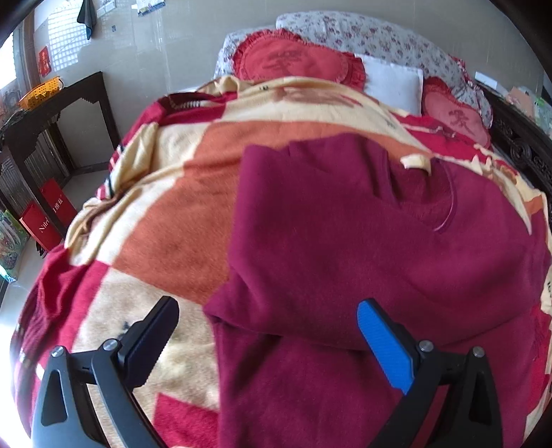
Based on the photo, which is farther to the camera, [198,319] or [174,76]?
[174,76]

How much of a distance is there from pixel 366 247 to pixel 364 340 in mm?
66

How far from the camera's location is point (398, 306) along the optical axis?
12.5 centimetres

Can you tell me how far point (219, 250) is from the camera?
0.554 feet

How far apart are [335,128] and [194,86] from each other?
113.3 cm

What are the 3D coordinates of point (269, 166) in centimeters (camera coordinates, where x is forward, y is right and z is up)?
(16.4, -0.5, 4.5)

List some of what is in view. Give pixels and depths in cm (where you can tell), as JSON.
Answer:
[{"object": "pillows", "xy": [389, 79], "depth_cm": 53.8}, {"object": "side table", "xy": [63, 100]}, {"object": "sweater", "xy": [347, 242], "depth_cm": 14.8}, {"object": "blanket", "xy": [191, 214], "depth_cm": 18.5}, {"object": "bed", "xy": [524, 150]}, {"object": "basket", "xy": [40, 91]}]

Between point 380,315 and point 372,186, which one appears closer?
point 380,315

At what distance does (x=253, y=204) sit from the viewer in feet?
0.49

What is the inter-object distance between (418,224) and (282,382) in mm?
175

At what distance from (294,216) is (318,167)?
0.07 meters

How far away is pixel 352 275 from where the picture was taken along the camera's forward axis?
134 millimetres

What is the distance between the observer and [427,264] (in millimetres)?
157

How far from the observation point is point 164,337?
0.271ft

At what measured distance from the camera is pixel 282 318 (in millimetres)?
118

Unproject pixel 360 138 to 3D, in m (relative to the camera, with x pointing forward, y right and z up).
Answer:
(0.199, 0.086, 0.088)

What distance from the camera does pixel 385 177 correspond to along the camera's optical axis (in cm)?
19.3
